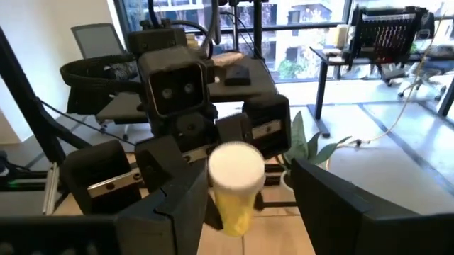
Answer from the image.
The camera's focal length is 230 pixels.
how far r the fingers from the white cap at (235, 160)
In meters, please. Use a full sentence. The straight-line distance between the gripper tips and the white cap at (235, 160) is 0.009 m.
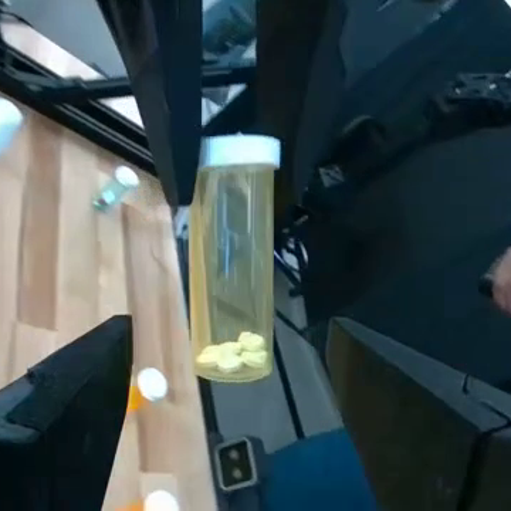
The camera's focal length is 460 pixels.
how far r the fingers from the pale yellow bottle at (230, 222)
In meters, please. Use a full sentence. The straight-line distance between the gripper tips and the pale yellow bottle at (230, 222) is 0.034 m.
